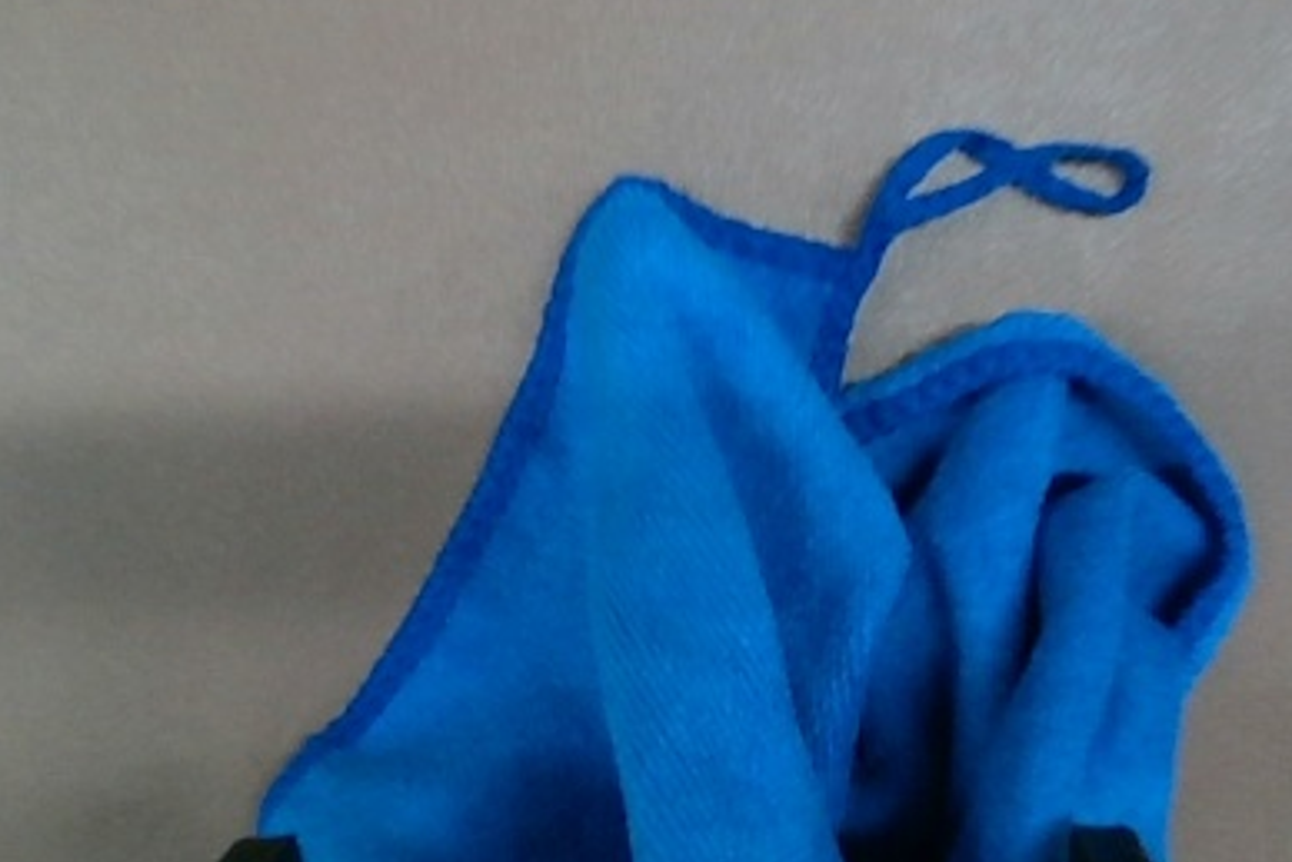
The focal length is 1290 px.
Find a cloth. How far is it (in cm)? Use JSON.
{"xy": [777, 657], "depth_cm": 15.0}
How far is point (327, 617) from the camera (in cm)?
19.0
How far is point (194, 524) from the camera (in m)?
0.187
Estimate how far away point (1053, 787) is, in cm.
15.7
